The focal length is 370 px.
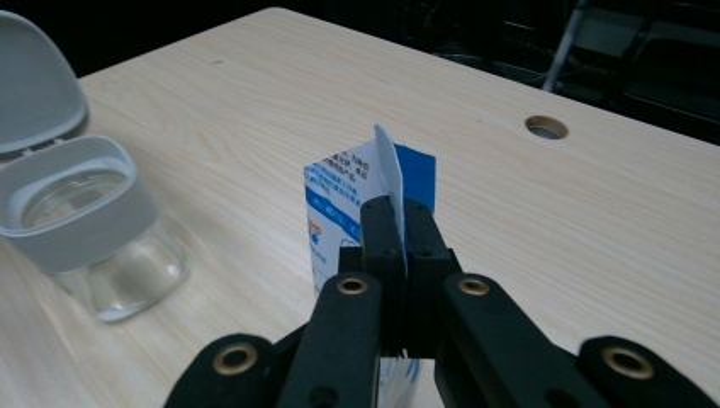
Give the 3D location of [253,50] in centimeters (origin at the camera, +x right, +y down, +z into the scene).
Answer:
(-16.4, -23.8, 57.0)

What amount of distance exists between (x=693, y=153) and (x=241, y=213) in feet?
1.594

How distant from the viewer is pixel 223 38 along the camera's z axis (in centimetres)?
59.9

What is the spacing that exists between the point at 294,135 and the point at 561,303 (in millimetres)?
307

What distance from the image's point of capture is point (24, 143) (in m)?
0.233

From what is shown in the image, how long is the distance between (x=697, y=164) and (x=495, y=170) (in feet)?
0.731

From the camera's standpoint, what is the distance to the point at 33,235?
0.189 m

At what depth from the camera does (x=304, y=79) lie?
508mm

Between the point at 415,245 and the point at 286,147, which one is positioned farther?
the point at 286,147

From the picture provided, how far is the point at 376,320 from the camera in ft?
0.206

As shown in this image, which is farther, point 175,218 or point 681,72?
point 681,72

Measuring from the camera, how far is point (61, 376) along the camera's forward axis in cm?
23.7

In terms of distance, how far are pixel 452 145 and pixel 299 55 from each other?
0.962ft

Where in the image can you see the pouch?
(357, 204)

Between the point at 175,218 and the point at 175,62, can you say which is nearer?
the point at 175,218

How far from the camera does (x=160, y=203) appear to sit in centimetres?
34.4

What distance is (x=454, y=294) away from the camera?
6.9 centimetres

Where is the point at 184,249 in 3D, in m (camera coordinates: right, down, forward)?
(-0.145, 0.038, 0.305)
